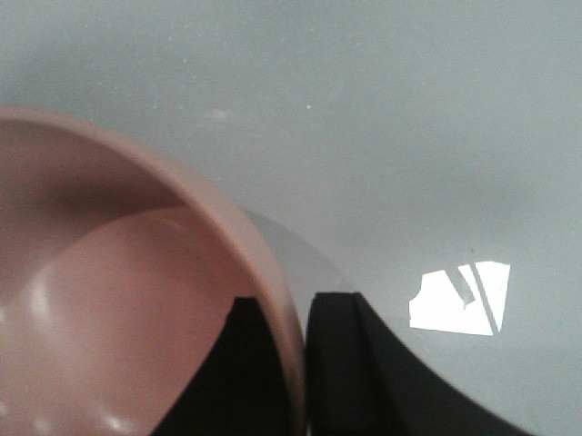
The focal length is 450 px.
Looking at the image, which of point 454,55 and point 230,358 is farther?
point 454,55

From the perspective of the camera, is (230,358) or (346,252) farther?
(346,252)

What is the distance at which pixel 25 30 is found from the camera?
160mm

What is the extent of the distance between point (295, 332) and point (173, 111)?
9.4 cm

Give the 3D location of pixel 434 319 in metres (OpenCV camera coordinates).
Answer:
(0.052, 0.040, 0.159)

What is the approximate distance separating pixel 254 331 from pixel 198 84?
0.310 feet

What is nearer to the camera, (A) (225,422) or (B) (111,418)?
(A) (225,422)

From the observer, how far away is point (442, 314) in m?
0.159

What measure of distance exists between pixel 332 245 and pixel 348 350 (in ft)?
0.244

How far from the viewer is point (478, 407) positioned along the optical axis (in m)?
0.069

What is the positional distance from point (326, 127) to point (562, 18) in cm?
7.7

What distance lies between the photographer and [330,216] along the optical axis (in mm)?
160

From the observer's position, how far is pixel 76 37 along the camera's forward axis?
0.516ft

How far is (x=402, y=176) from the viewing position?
15.2 centimetres

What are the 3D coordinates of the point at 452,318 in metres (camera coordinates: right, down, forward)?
(0.058, 0.039, 0.158)

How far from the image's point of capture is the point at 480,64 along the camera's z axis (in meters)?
0.142

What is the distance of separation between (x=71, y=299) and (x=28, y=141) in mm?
60

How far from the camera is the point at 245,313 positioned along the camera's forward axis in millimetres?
103

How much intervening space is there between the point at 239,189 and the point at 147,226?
0.035 metres

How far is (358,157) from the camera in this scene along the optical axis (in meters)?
0.154

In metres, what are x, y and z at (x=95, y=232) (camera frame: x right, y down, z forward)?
(-0.064, 0.008, 0.151)
